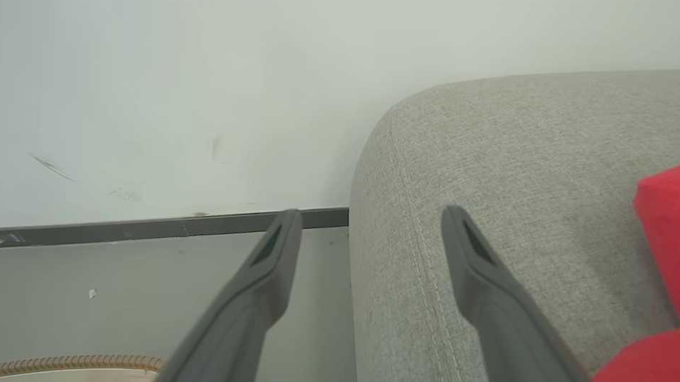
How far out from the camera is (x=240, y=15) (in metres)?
0.393

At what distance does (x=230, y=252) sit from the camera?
0.604 meters

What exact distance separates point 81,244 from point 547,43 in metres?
0.786

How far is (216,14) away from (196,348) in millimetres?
409

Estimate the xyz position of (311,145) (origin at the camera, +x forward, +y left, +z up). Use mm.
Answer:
(512, 41, 64)

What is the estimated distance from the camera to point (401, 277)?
201 millimetres

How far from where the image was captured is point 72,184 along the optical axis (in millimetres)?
553

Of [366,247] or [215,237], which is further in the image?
[215,237]

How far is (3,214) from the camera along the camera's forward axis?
23.48 inches

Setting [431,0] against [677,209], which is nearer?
[677,209]

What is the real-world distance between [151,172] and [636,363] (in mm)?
583

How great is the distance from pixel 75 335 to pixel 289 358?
318 mm

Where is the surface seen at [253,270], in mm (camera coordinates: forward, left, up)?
(82, 20, -19)

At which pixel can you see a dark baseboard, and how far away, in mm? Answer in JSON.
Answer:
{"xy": [109, 230], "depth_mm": 620}

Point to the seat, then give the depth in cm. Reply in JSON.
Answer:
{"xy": [537, 200], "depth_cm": 18.2}

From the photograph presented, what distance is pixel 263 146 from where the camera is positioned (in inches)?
20.10

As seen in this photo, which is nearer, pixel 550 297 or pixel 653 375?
pixel 653 375

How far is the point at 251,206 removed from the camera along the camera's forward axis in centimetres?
59.3

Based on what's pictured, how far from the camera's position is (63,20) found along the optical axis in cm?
39.2
